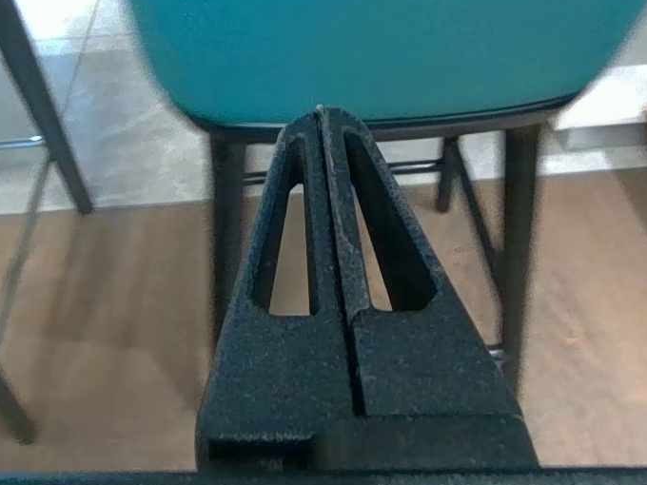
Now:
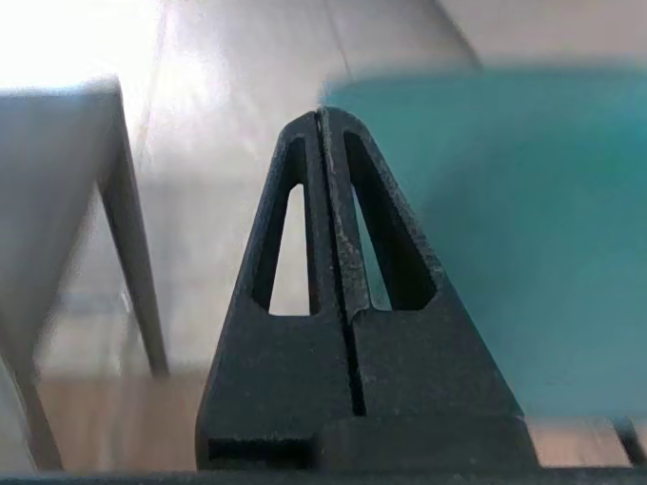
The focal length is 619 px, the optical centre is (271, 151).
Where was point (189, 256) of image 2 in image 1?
[124, 117]
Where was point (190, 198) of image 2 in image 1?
[131, 68]
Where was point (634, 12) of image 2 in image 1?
out of view
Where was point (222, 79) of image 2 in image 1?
out of view
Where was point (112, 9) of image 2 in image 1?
out of view
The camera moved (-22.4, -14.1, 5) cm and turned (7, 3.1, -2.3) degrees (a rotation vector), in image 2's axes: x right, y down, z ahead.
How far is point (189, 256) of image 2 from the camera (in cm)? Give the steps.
In image 1: (124, 117)
Lens distortion: small
Without the rotation = (124, 117) rotated by (-7, -3.1, 2.3) degrees = (88, 186)
Shift in x = 88 − 189 = -101 px
Pixels from centre = 88 − 271 = -183 px
Depth = (focal length × move right − pixels from centre × move ahead) ÷ shift = (619 × (-22.4) − (-183) × 5) ÷ (-101) = (-13865.6 − (-915)) ÷ (-101) = -12950.6 ÷ (-101) = 128.2 cm
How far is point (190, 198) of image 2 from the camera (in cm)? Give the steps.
In image 1: (131, 68)
Lens distortion: small
Without the rotation = (131, 68) rotated by (-7, -3.1, 2.3) degrees = (99, 137)
Shift in x = 99 − 190 = -91 px
Pixels from centre = 99 − 271 = -172 px
Depth = (focal length × move right − pixels from centre × move ahead) ÷ shift = (619 × (-22.4) − (-172) × 5) ÷ (-91) = (-13865.6 − (-860)) ÷ (-91) = -13005.6 ÷ (-91) = 142.9 cm
